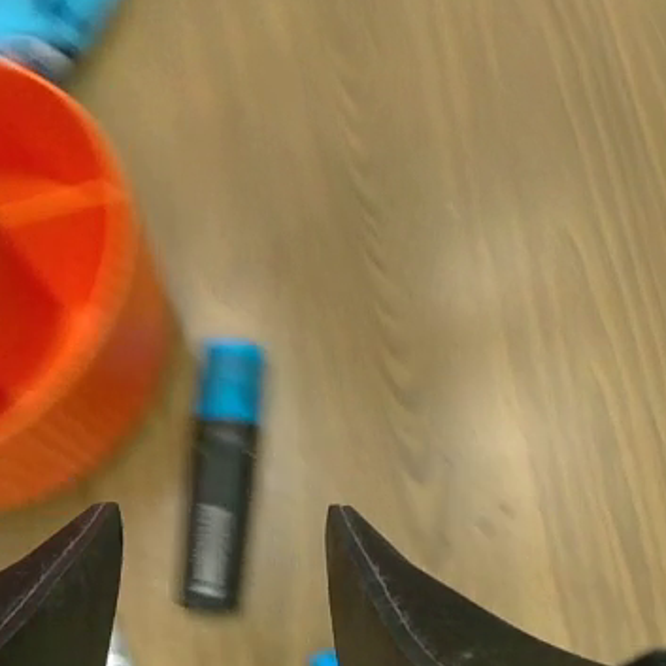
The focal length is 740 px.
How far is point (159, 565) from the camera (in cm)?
29.4
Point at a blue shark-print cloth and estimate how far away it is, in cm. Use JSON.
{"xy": [36, 16], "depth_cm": 35.0}
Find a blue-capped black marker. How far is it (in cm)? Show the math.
Pixel: (221, 453)
Edges: (208, 610), (235, 339)
Size in pixels = √((235 − 208)² + (610 − 339)²) = 272 px
Actual size ≈ 10.7 cm
Distance = focal length × actual size / size in pixels = 740 × 10.7 / 272 = 29.1 cm
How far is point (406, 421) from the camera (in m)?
0.30
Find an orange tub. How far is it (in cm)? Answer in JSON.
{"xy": [19, 312], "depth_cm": 25.8}
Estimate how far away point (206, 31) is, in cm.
36.4
